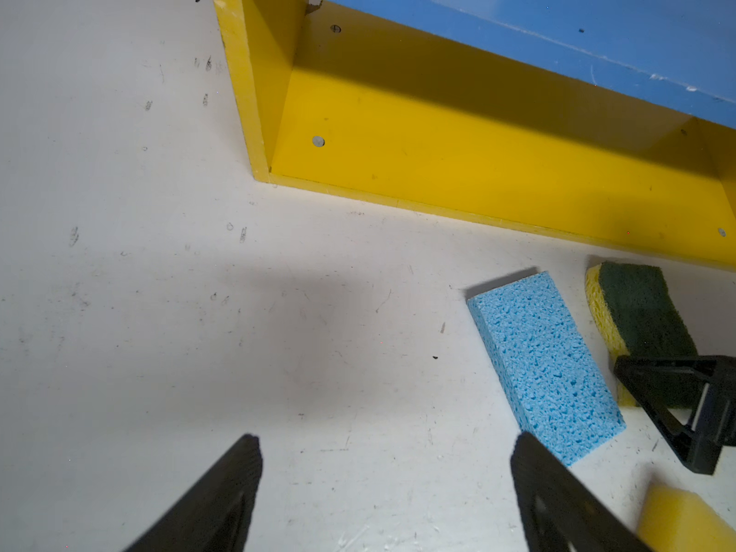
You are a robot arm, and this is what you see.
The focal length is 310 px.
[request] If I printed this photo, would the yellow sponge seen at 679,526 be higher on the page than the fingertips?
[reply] No.
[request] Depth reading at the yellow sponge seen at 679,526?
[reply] 20.0 centimetres.
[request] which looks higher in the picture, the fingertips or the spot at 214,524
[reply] The fingertips.
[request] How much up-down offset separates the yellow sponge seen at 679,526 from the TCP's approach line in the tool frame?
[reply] Down: 14.1 centimetres.
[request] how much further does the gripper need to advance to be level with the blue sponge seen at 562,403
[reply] 9.4 centimetres.
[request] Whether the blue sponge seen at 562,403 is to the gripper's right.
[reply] Yes.
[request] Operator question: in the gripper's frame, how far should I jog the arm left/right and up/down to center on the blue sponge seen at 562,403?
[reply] Right: 12.7 centimetres; down: 9.1 centimetres.
